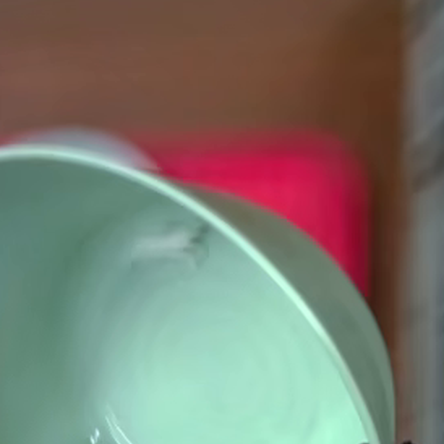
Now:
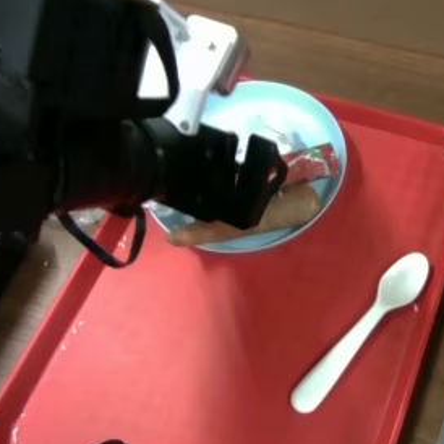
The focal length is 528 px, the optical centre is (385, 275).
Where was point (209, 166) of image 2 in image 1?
moved
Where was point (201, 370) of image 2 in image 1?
out of view
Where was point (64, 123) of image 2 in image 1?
moved
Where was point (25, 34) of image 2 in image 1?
moved
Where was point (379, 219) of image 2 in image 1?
hidden
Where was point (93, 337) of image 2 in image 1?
out of view
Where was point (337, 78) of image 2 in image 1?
[130, 114]
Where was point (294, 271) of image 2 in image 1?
hidden
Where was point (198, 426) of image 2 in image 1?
out of view
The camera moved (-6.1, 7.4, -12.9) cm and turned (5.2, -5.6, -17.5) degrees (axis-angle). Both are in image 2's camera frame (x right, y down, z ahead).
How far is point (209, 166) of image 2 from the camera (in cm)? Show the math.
Same point in image 1: it moved, so can't triangulate
Depth: about 35.2 cm
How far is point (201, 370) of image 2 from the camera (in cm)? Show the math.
Same point in image 1: out of view, so can't triangulate
Depth: about 41.7 cm
